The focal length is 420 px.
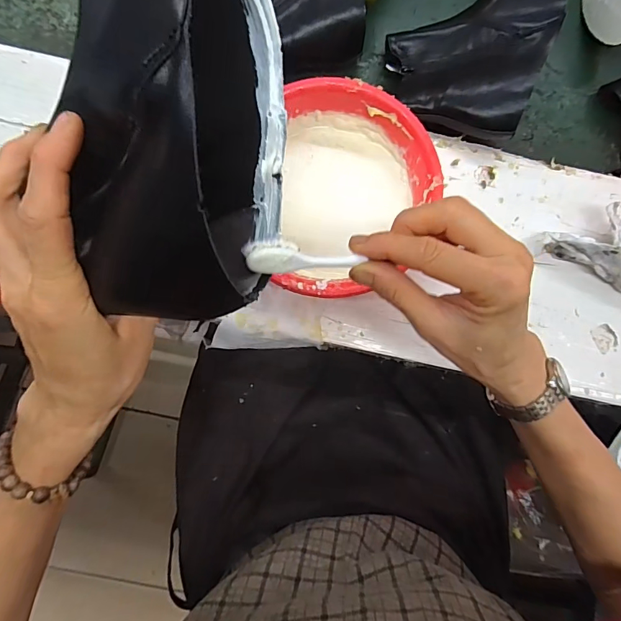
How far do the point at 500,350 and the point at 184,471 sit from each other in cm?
39.4

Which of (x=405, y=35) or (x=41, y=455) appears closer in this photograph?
(x=41, y=455)

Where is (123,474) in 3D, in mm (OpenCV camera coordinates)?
(-484, 416, 1171)

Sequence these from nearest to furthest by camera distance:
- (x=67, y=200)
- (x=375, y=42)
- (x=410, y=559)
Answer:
(x=67, y=200) → (x=410, y=559) → (x=375, y=42)

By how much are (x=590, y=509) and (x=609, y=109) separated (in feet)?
1.448

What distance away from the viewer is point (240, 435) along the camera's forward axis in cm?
47.0

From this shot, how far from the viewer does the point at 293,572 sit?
0.306m

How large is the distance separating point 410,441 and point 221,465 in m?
0.202

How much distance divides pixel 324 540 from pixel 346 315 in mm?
194

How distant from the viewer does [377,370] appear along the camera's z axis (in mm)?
512

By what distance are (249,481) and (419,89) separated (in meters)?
0.447

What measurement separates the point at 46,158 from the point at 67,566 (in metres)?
1.242

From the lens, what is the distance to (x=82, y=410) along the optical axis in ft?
0.813

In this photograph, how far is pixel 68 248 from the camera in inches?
8.02

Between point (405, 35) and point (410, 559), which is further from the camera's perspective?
point (405, 35)

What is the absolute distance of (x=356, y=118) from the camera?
390mm

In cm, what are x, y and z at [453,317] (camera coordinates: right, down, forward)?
(8.5, 0.3, 24.7)

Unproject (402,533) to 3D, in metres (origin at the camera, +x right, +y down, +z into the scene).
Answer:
(0.075, 0.177, 0.357)

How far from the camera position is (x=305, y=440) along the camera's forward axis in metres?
0.463

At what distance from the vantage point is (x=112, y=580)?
3.773ft

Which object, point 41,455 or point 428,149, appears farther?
point 428,149

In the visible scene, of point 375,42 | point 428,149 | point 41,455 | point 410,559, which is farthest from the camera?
point 375,42

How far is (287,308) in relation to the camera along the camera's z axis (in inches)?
16.58
